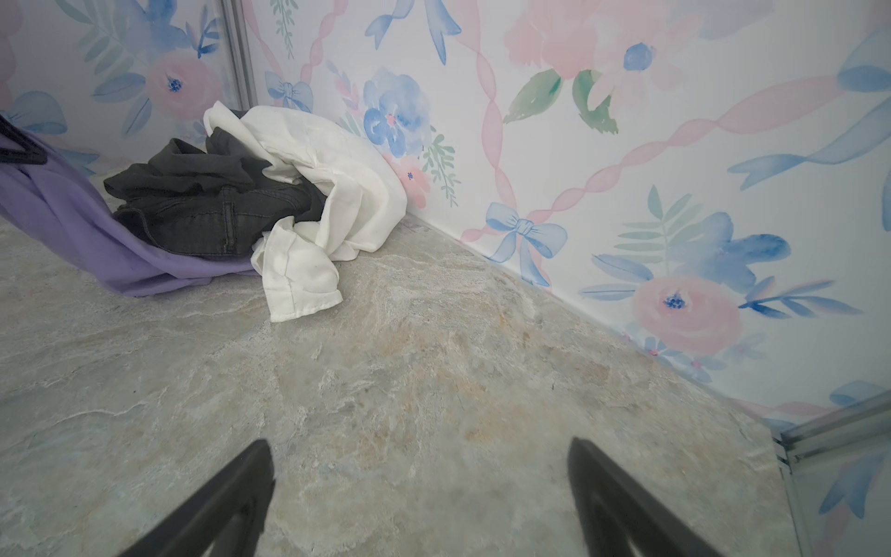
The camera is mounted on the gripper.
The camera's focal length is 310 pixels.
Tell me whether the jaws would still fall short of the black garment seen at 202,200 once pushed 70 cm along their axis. No.
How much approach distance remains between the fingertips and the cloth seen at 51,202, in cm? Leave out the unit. 23.3
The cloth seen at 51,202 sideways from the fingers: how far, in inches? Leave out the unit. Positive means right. -13.5
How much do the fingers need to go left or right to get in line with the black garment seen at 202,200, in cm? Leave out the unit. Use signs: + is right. -28.1
